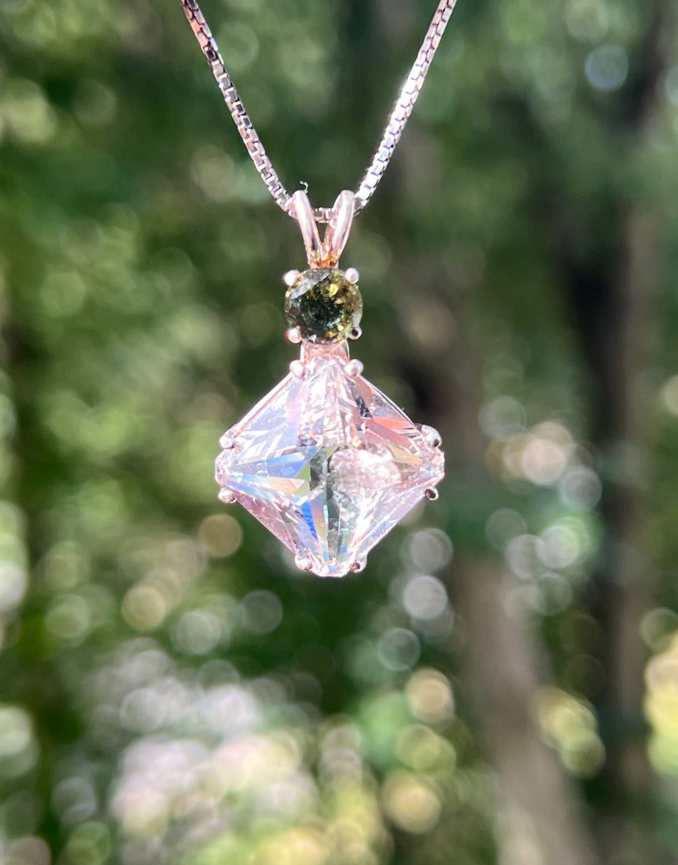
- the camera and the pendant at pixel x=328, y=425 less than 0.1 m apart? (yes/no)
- yes
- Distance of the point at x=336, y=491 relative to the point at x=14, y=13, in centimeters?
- About 5 cm.
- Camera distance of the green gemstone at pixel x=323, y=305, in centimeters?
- Around 7 cm.
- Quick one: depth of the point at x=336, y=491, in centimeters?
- 7 cm or so.
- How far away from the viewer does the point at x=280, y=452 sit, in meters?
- Approximately 0.07 m.
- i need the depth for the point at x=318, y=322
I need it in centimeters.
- 7 cm, roughly.
